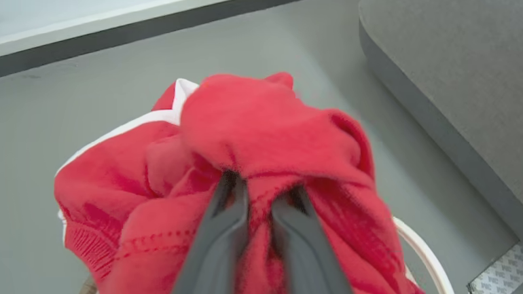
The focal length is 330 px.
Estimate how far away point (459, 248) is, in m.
0.461
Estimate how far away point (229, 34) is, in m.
0.658
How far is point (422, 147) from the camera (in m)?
0.546
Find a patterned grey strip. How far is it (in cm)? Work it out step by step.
Location: (503, 287)
Edge pixels: (490, 265), (513, 291)
Size in the image = √((513 − 490)² + (291 − 265)²) = 35 px
Real size ≈ 4.4 cm
Distance from the camera = focal length × real size / size in the image = 330 × 4.4 / 35 = 41.5 cm
